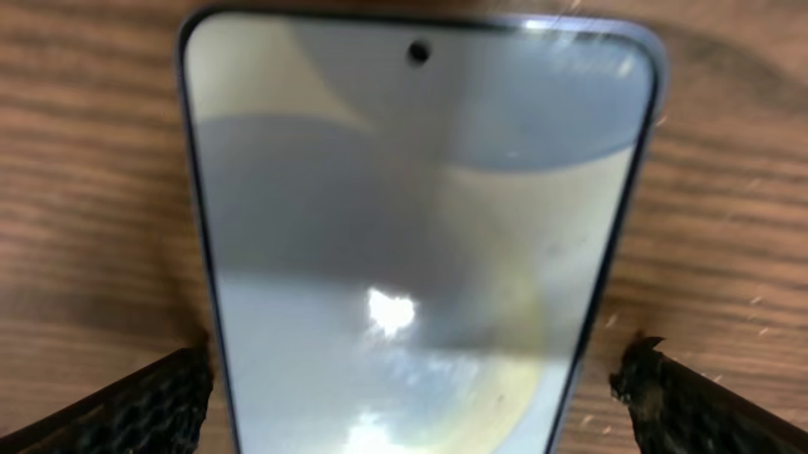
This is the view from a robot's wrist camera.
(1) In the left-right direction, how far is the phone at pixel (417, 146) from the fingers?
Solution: The horizontal offset in the image from the tool tip to the phone is 0.3 cm to the right.
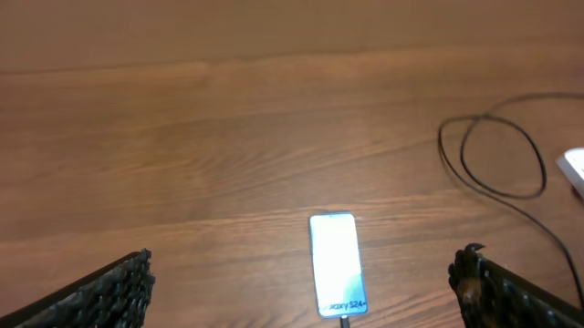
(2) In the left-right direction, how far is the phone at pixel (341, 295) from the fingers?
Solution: The horizontal offset in the image from the tool tip to the phone is 7.6 cm to the right.
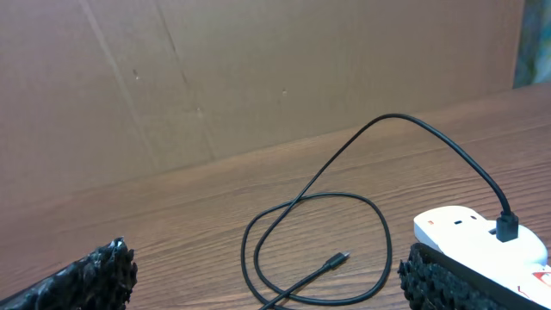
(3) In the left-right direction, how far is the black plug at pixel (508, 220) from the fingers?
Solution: The horizontal offset in the image from the tool tip to the black plug at pixel (508, 220) is 17.5 cm to the right.
